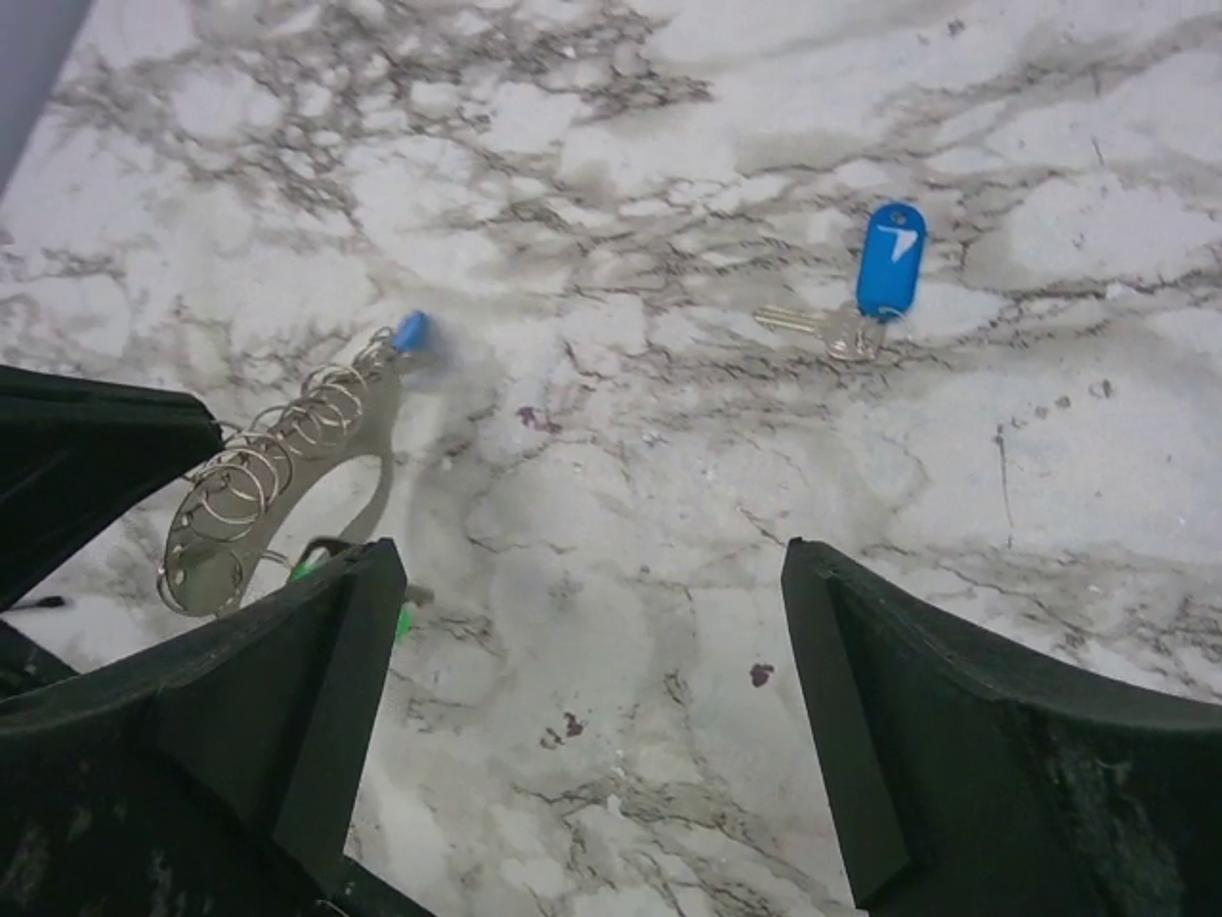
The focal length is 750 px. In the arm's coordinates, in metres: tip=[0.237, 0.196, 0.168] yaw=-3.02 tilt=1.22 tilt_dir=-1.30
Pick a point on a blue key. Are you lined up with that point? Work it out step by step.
Blue key: at (892, 253)
Going straight down, the gripper lands at: (753, 631)
Offset right in the picture ≈ 0.067 m
Offset up in the picture ≈ 0.140 m
Picture right, in the arm's axes = (cos(yaw), sin(yaw)) = (cos(-3.02), sin(-3.02)) = (-0.993, -0.121)
Picture up, in the arm's axes = (-sin(yaw), cos(yaw)) = (0.121, -0.993)
Move = offset right × picture right + offset up × picture up = 0.067 × (-0.993, -0.121) + 0.140 × (0.121, -0.993) = (-0.050, -0.147) m
Goal = tip + move = (0.237, 0.196) + (-0.050, -0.147) = (0.187, 0.049) m
Distance to move = √((-0.050)² + (-0.147)²) = 0.155 m
Lined up (within 0.02 m)? 0.155 ≥ 0.02, so no
